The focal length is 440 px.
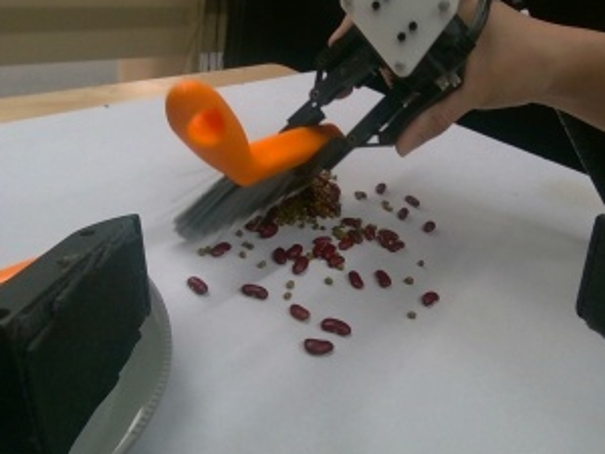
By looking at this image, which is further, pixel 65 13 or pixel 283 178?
pixel 65 13

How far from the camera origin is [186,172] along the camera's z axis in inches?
14.71

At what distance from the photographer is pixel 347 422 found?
0.683 ft

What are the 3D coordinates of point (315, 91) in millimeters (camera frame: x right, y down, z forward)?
(9, -91, 295)

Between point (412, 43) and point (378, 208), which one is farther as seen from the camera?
point (378, 208)

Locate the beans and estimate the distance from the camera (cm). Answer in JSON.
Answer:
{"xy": [323, 253], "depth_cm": 31.2}

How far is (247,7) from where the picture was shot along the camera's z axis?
4.837 feet

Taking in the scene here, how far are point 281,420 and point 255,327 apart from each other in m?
0.057

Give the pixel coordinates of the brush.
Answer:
(232, 148)

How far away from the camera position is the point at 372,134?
11.17 inches

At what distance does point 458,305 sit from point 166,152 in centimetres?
27.7

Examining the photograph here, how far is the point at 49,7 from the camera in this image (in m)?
1.376

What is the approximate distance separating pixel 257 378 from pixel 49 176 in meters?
0.229

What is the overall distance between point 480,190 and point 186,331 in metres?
0.347

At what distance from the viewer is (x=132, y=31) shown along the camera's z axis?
1.599 metres

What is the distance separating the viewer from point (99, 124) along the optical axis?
416 mm

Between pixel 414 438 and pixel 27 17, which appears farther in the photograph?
pixel 27 17

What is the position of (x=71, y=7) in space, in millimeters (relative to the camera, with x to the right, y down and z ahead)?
(-743, -710, 1418)

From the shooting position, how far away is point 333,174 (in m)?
0.422
